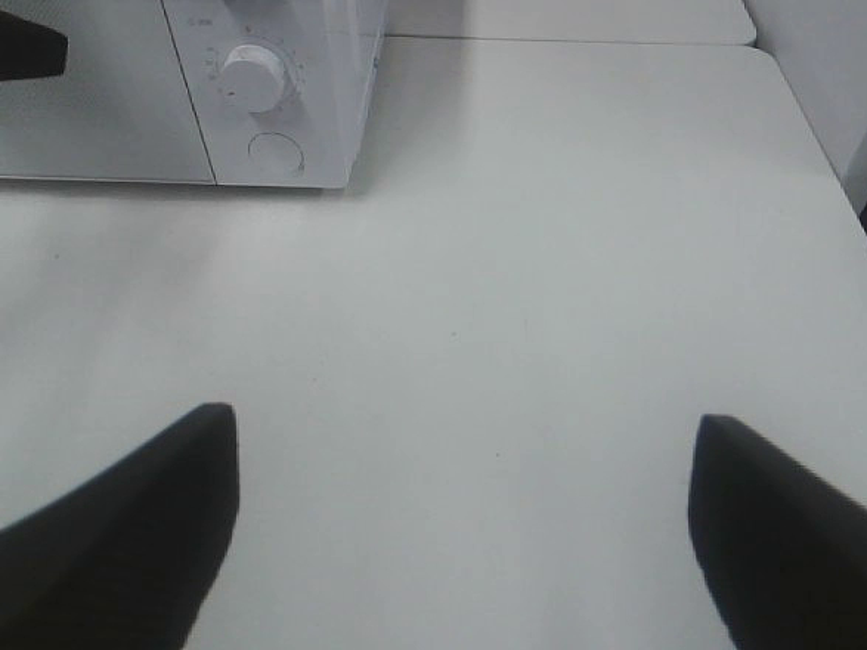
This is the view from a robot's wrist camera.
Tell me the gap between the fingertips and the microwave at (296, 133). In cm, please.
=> I estimate 40.4 centimeters.
